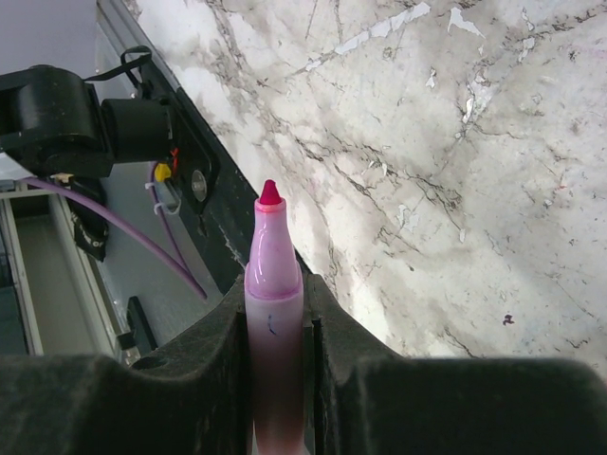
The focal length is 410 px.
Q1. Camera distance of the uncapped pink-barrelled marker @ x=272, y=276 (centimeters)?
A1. approx. 9.8 centimeters

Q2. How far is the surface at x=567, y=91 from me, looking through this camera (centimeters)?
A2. approx. 14.8 centimeters

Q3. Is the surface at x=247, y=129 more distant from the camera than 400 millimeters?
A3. no

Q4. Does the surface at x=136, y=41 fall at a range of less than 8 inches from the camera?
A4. no

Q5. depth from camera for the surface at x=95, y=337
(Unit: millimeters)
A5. approx. 2016 millimeters

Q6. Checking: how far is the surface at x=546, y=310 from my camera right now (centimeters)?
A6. approx. 16.6 centimeters

